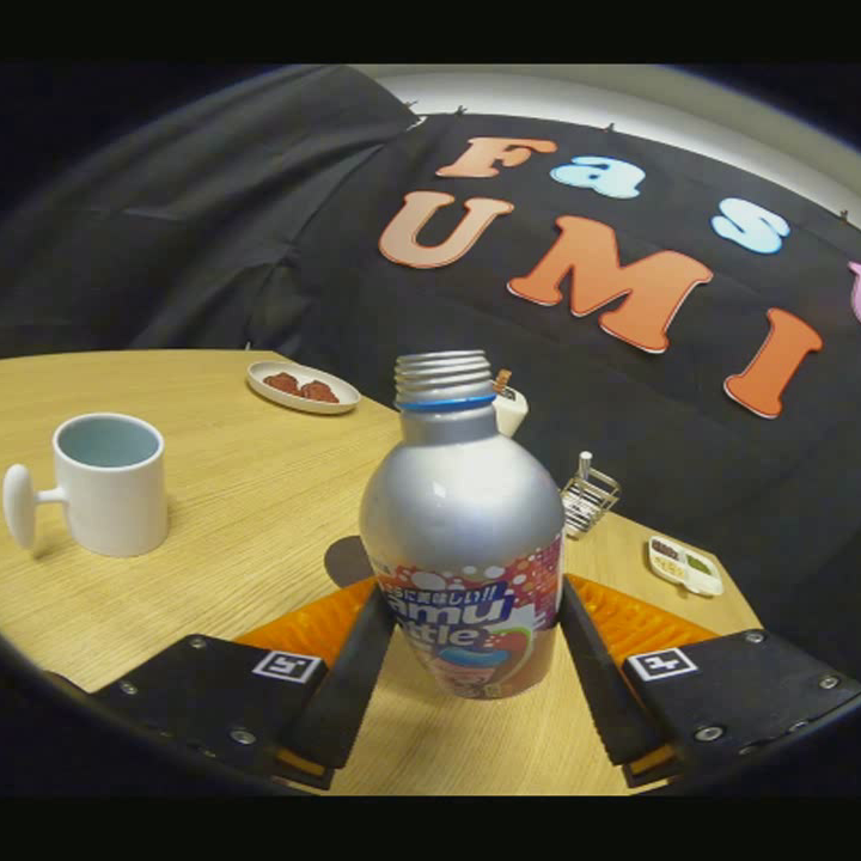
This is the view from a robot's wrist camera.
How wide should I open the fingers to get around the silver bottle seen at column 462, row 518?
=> 62 mm.
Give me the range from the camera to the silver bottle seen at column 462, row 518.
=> 102 mm.
